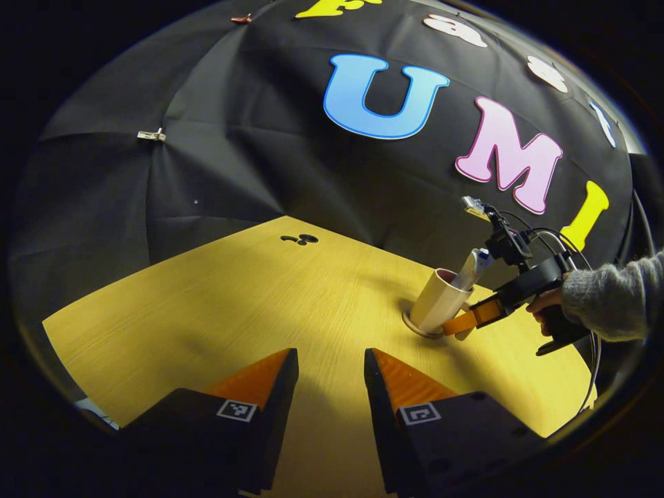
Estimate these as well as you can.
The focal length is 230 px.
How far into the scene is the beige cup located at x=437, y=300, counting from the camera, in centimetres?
About 31.3 cm.
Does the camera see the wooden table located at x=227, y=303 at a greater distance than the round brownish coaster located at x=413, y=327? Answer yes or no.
No.
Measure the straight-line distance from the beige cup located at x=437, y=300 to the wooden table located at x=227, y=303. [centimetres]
About 31.5 cm.
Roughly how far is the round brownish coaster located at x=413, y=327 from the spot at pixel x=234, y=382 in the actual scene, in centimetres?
About 31.4 cm.
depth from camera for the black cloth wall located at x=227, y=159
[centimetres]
About 56.9 cm.
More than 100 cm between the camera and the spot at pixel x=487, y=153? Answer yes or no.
No.
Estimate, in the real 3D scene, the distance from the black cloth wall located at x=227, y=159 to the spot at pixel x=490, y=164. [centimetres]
About 76.9 cm.
